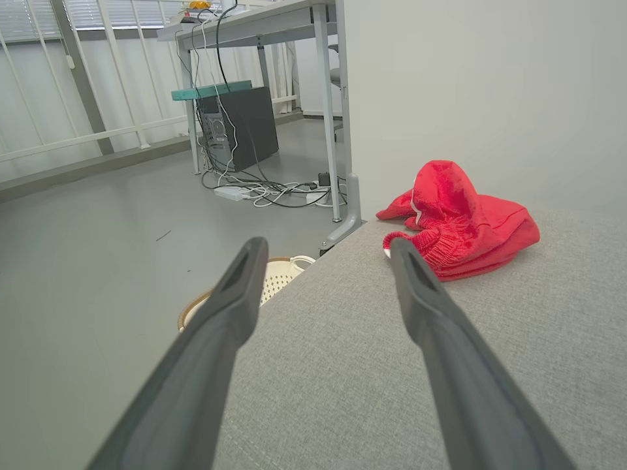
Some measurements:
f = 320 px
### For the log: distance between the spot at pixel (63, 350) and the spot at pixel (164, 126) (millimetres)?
approximately 2363 mm

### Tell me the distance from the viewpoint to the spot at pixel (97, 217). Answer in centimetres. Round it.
approximately 181 cm

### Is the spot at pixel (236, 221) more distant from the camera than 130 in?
no

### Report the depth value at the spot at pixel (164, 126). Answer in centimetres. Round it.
approximately 284 cm

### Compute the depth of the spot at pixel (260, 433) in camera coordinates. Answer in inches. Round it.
approximately 9 in

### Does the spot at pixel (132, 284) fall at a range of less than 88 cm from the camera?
no

